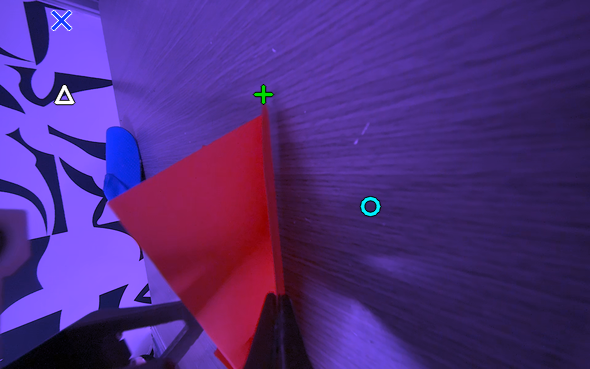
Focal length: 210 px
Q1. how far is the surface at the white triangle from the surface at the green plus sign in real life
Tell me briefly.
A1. Approximately 0.603 meters.

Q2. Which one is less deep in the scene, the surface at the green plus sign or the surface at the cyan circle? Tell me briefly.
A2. The surface at the cyan circle is in front.

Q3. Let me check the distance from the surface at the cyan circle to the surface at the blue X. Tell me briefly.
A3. Roughly 0.717 meters in a straight line.

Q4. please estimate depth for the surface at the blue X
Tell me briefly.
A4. Its depth is about 0.445 meters.

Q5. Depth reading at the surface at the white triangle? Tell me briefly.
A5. The camera is 0.458 meters from the surface at the white triangle.

